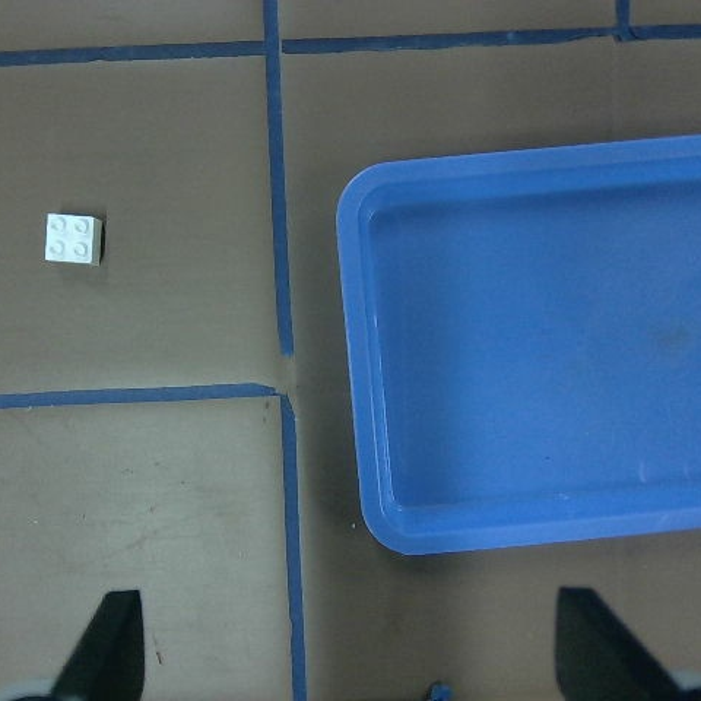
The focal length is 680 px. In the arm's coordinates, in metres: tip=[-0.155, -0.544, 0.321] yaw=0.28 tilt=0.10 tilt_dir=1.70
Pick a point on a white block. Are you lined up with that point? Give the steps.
White block: at (73, 234)
Spot straight below the gripper: (314, 426)
Offset right in the image ≈ -0.163 m
Offset up in the image ≈ 0.138 m
Image right, in the arm's axes = (cos(yaw), sin(yaw)) = (cos(0.28), sin(0.28)) = (0.961, 0.276)
Image up, in the arm's axes = (-sin(yaw), cos(yaw)) = (-0.276, 0.961)
Move = offset right × image right + offset up × image up = -0.163 × (0.961, 0.276) + 0.138 × (-0.276, 0.961) = (-0.195, 0.088) m
New position = tip + move = (-0.155, -0.544) + (-0.195, 0.088) = (-0.350, -0.456) m
Length of the move = √((-0.195)² + 0.088²) = 0.214 m
Lined up (within 0.02 m)? 0.214 ≥ 0.02, so no
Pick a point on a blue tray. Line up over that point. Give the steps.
Blue tray: at (554, 305)
Spot straight below the gripper: (314, 426)
Offset right in the image ≈ 0.173 m
Offset up in the image ≈ 0.083 m
Image right, in the arm's axes = (cos(yaw), sin(yaw)) = (cos(0.28), sin(0.28)) = (0.961, 0.276)
Image up, in the arm's axes = (-sin(yaw), cos(yaw)) = (-0.276, 0.961)
Move = offset right × image right + offset up × image up = 0.173 × (0.961, 0.276) + 0.083 × (-0.276, 0.961) = (0.143, 0.128) m
New position = tip + move = (-0.155, -0.544) + (0.143, 0.128) = (-0.012, -0.416) m
Length of the move = √(0.143² + 0.128²) = 0.192 m
Lined up before moving (within 0.02 m)? 0.192 ≥ 0.02, so no
